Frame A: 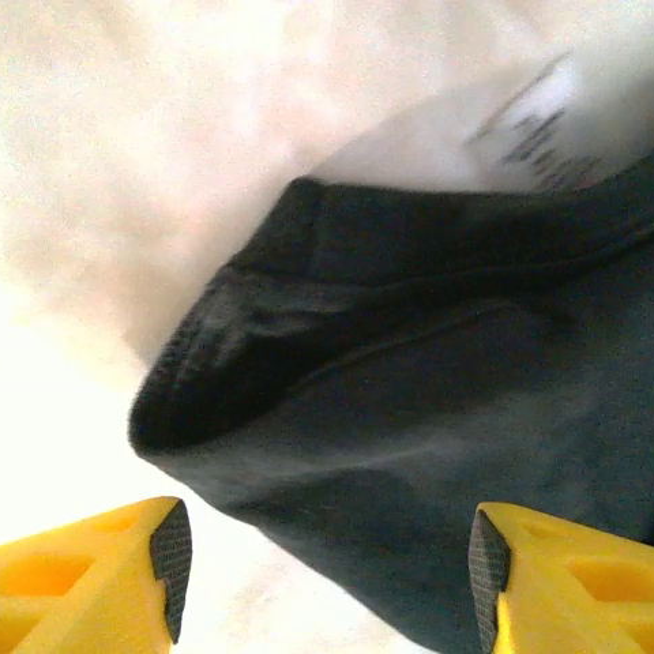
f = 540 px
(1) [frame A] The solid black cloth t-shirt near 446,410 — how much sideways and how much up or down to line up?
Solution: right: 2.5 cm and up: 0.6 cm
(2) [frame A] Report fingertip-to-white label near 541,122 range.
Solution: 10.2 cm
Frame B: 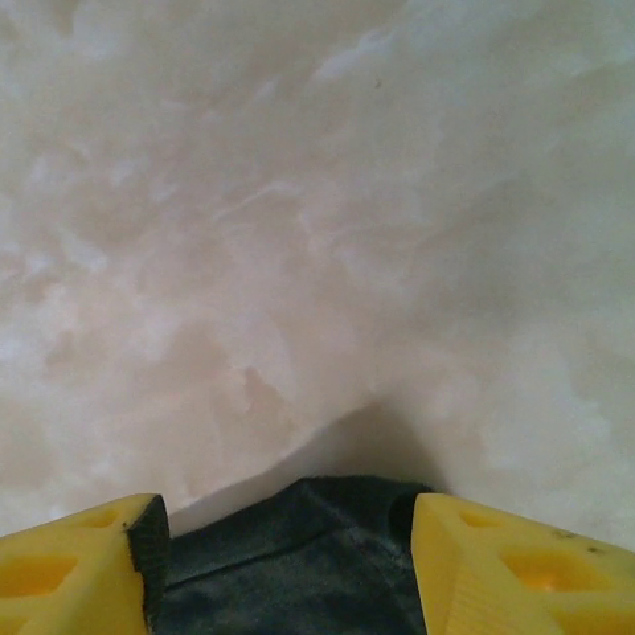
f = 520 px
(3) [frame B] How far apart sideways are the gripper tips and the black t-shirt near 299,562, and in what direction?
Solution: right: 0.3 cm
